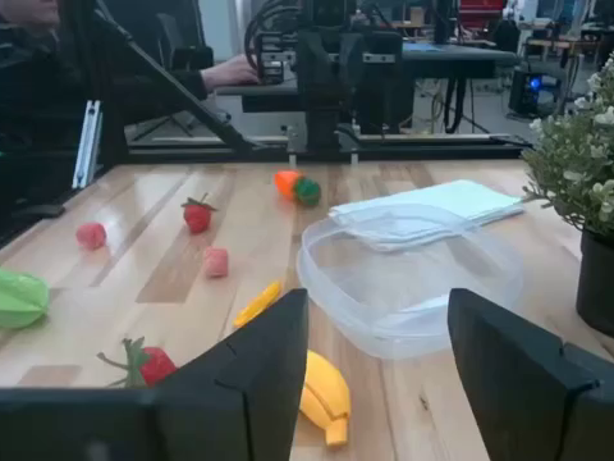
**Question:** Do we move right or left to line up with the banana at [326, 392]?
(A) left
(B) right
**Answer:** (A) left

**Question:** Based on this wrist cam shot, is the strawberry at [198, 210] left of where the TCP is now?
(A) Yes
(B) No
**Answer:** (A) Yes

**Question:** After going 19 centimeters forward, am I still short of the banana at [326, 392]?
(A) Yes
(B) No
**Answer:** (B) No

